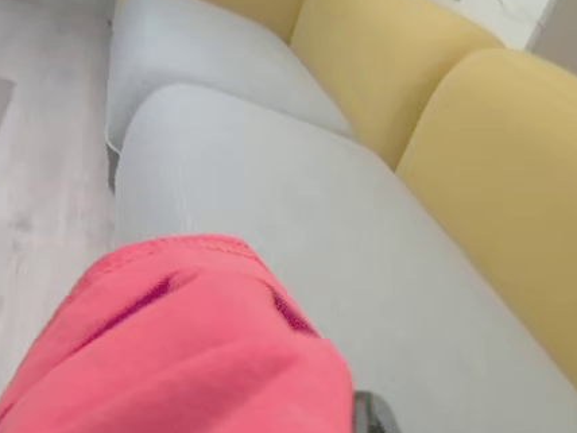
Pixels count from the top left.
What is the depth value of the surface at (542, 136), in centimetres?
120.2 centimetres
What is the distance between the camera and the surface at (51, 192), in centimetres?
165.6 centimetres
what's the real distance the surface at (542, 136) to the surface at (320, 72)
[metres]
1.235 metres
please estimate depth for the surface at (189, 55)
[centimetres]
173.9 centimetres
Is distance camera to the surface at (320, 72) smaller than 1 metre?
nope
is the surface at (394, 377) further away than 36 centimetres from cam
yep
